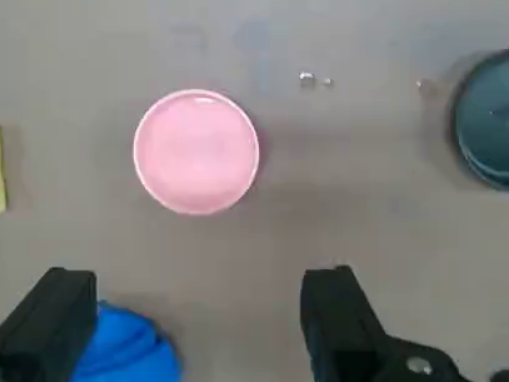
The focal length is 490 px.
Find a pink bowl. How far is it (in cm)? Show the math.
Pixel: (196, 143)
Opposite edges: (134, 152), (259, 152)
Apparent size = 259 - 134 = 125 px
Actual size ≈ 13.6 cm
Depth = focal length * actual size / apparent size = 490 * 13.6 / 125 = 53.3 cm
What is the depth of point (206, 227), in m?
0.581
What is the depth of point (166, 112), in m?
0.532
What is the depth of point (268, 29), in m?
0.544
